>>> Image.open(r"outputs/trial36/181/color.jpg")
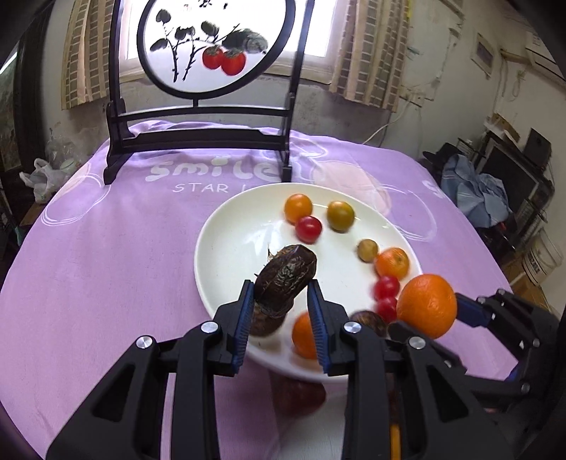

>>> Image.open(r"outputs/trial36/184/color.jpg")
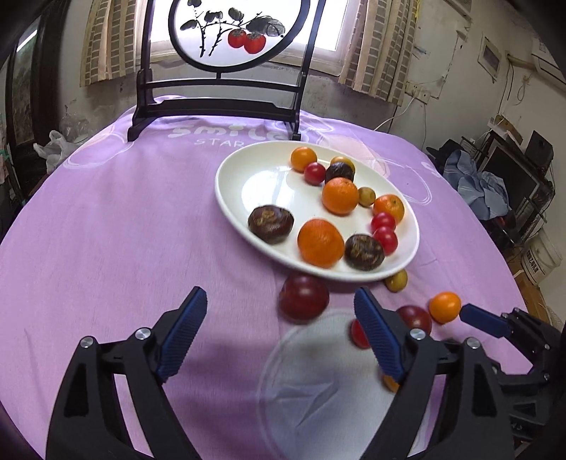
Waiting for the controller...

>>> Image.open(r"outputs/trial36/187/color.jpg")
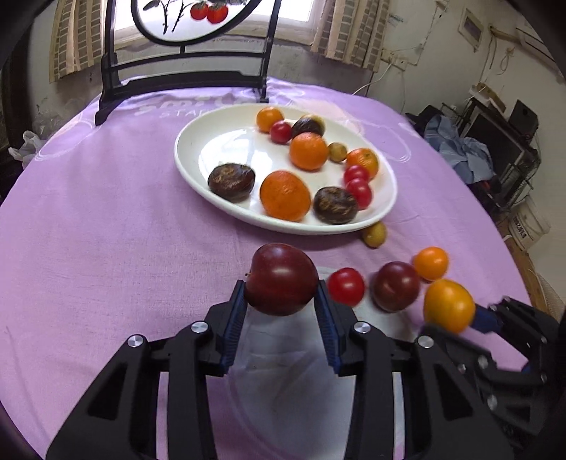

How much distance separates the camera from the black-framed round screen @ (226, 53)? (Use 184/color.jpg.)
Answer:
around 30.5 cm
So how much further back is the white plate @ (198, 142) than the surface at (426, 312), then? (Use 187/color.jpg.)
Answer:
around 12.2 cm
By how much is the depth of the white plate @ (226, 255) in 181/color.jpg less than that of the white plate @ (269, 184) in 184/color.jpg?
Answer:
5.0 cm
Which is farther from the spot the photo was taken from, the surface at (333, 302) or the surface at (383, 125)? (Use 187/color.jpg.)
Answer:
the surface at (383, 125)
